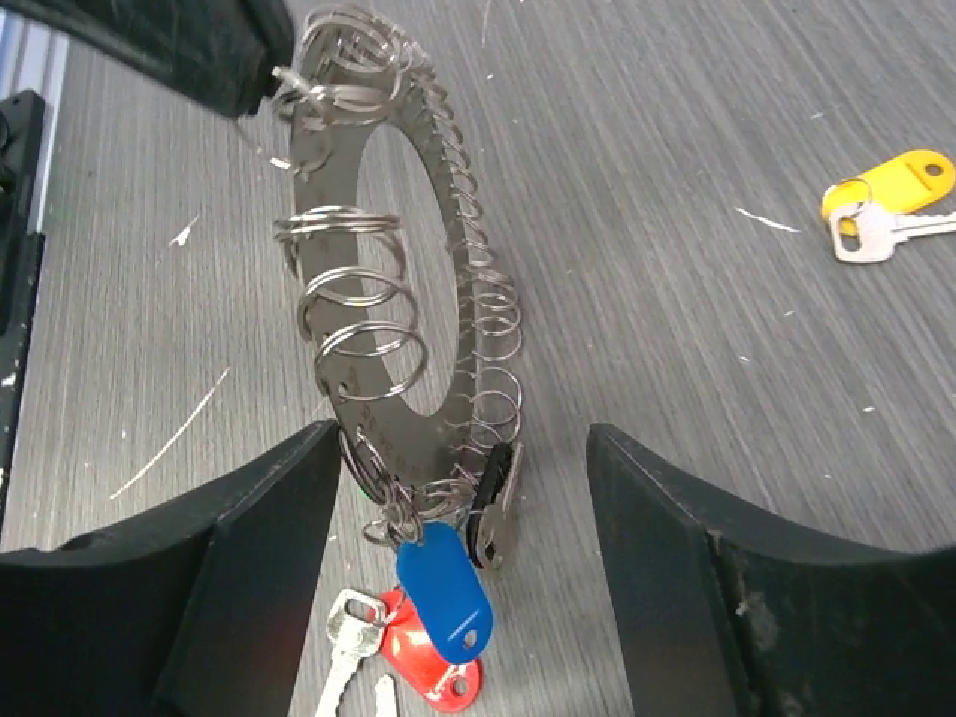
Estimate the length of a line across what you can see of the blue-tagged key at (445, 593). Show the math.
Real size ≈ 1.9 cm
Opposite edges: (415, 608), (477, 578)
Size in the image = √((477 − 415)² + (608 − 578)²) = 69 px
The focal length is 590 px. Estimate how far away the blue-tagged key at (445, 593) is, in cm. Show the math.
Distance from the camera = focal length × real size / size in the image = 590 × 1.9 / 69 = 16.2 cm
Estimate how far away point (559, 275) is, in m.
0.250
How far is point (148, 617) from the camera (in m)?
0.062
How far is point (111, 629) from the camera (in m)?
0.057
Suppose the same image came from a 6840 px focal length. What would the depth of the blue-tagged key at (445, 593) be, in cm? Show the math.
Distance from the camera = focal length × real size / size in the image = 6840 × 1.9 / 69 = 188.3 cm
